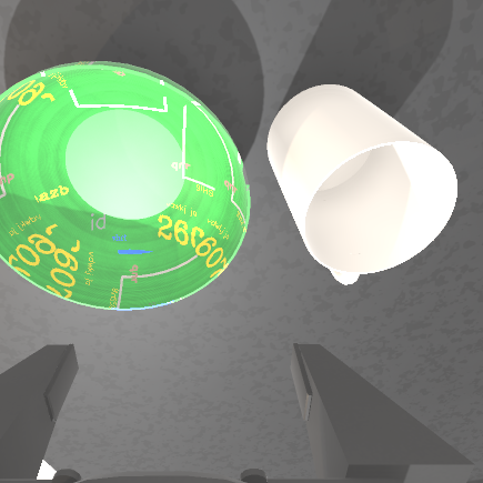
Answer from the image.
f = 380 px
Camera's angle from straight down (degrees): 36 degrees
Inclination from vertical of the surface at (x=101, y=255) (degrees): 38 degrees
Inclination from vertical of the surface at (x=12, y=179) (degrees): 34 degrees
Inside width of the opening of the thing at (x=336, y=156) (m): 0.076m
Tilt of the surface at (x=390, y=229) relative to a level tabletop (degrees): 90 degrees
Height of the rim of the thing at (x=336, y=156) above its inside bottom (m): 0.098m
